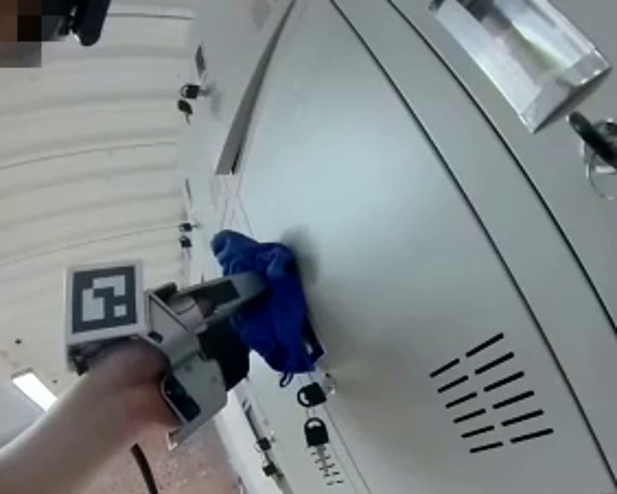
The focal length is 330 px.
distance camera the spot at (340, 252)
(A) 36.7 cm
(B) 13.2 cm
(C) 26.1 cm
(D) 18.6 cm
C

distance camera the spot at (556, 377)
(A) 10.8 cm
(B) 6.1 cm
A

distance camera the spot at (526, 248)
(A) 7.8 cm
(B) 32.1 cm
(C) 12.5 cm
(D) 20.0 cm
C

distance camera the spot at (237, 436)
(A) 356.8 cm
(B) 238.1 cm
A

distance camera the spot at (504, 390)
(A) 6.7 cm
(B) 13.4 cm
B

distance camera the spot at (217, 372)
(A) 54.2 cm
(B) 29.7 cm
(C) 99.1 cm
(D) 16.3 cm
B

